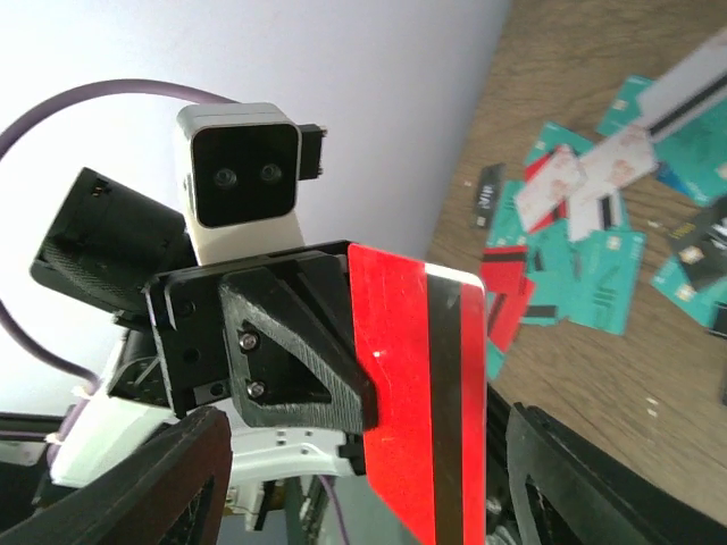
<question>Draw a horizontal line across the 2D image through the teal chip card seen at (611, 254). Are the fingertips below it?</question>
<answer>Yes.</answer>
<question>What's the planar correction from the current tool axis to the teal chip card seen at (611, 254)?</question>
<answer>0.210 meters to the right, then 0.075 meters down.</answer>
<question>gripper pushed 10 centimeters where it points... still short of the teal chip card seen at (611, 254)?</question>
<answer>Yes.</answer>
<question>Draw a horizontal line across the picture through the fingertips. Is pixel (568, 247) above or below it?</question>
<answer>Above.</answer>
